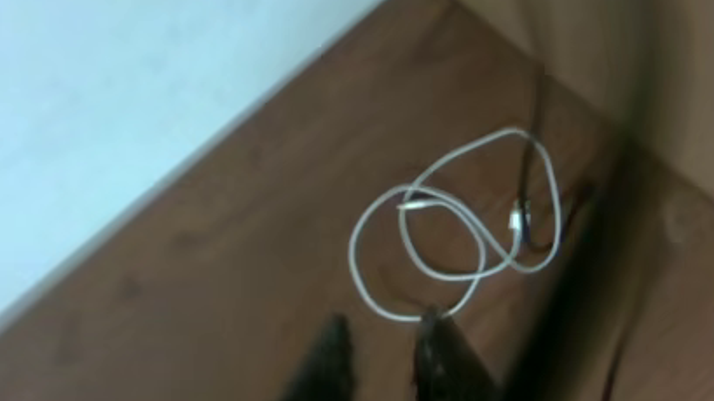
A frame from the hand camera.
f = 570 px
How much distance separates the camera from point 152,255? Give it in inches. 24.5 in
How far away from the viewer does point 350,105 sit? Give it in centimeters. 60.2 cm
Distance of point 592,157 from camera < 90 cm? yes
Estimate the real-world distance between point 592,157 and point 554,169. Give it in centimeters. 3.4 cm
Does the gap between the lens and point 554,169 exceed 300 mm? yes
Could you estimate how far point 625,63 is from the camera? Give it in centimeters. 40.5 cm
